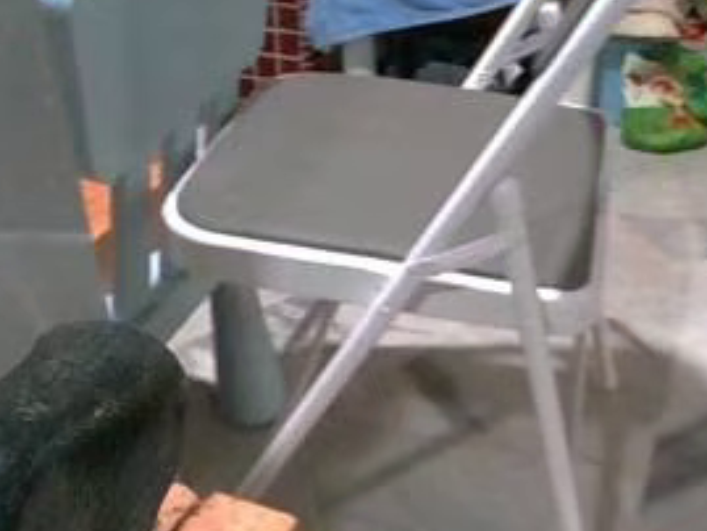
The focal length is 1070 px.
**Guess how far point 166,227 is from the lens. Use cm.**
87.2

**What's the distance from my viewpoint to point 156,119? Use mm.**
888

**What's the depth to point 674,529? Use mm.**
1086

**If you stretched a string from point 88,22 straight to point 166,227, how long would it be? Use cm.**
18.2

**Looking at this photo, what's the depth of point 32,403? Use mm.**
81

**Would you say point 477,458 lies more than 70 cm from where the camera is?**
Yes.

